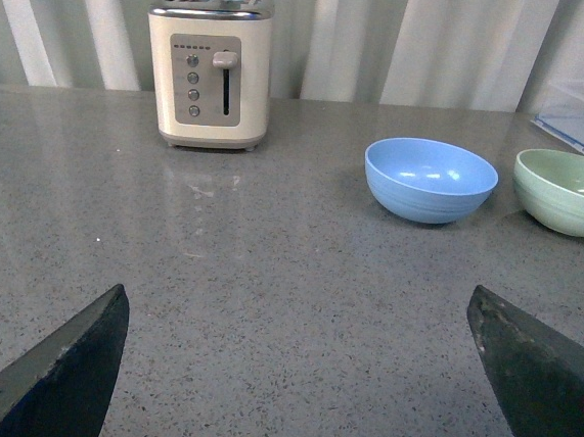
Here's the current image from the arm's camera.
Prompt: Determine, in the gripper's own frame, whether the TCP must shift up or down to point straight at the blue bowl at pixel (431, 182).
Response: Down

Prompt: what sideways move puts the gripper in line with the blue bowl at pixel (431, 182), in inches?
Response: Right by 7.7 in

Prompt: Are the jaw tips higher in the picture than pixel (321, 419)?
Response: Yes

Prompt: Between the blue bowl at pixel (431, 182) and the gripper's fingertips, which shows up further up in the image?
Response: The blue bowl at pixel (431, 182)

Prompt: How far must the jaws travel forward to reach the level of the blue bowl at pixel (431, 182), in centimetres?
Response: 35.1 cm

